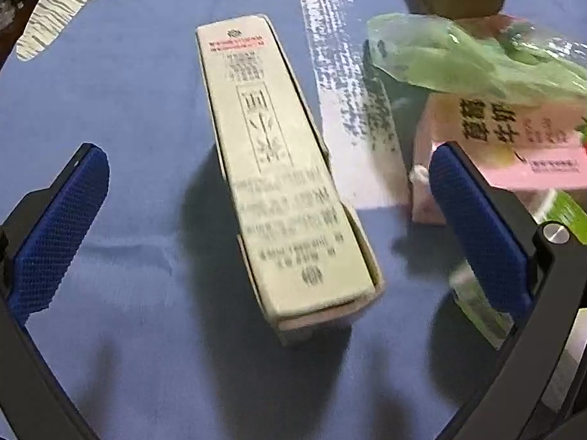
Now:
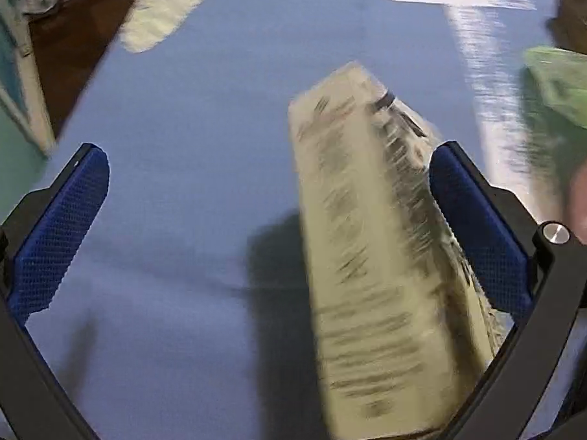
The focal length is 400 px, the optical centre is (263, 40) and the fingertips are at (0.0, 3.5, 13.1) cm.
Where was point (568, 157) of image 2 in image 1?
[411, 116]
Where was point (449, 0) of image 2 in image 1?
out of view
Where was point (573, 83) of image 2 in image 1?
[394, 41]
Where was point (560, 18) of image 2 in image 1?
out of view
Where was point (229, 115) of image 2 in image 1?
[91, 104]
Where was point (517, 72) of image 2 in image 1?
[362, 41]
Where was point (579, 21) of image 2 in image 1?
out of view
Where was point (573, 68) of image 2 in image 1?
[401, 28]
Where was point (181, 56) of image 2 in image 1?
[58, 61]
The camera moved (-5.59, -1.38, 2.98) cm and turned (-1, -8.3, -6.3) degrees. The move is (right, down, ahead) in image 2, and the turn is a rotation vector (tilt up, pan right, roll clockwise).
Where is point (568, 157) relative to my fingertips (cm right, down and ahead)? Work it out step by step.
Same point in image 1: (411, 116)
Lens distortion: too large to triangulate
Estimated depth ≈ 15.6 cm
Right of the camera ≈ 15.9 cm
Down from the camera ≈ 6.1 cm
From the fingertips = (right, down, depth) - fingertips = (15.9, 6.1, 15.6) - (0.0, 3.5, 13.1) = (15.9, 2.6, 2.5) cm
Is that point where the fingertips would close? no
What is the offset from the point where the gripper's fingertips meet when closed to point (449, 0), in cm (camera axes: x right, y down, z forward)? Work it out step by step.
Same point in image 1: out of view, so can't triangulate
Estimated depth ≈ 26.1 cm
Right of the camera ≈ 13.2 cm
Down from the camera ≈ -2.8 cm
From the fingertips = (right, down, depth) - fingertips = (13.2, -2.8, 26.1) - (0.0, 3.5, 13.1) = (13.2, -6.3, 13.0) cm
Is that point where the fingertips would close? no
